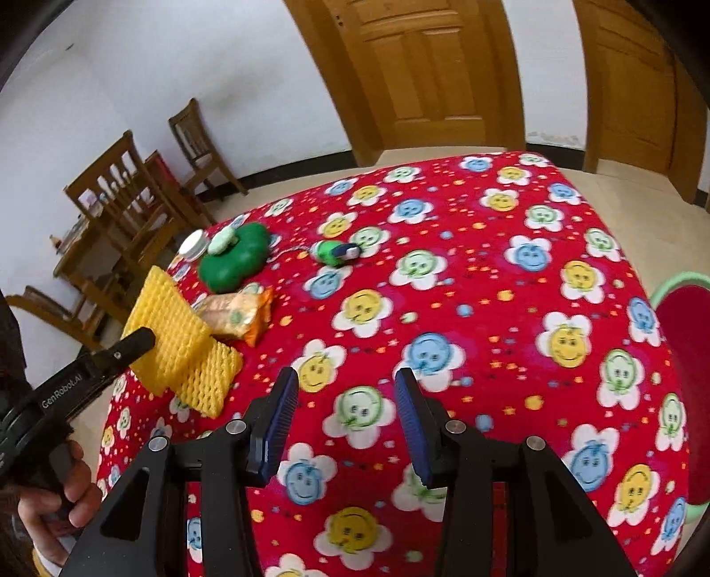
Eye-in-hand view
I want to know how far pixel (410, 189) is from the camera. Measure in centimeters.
25.7 cm.
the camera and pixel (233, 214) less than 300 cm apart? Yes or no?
Yes.
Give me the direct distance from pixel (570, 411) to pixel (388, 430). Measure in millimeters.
102 mm.
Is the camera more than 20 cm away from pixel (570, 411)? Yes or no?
No.
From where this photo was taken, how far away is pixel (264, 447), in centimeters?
6.9 cm.
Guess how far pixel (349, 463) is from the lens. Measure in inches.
5.1 in.
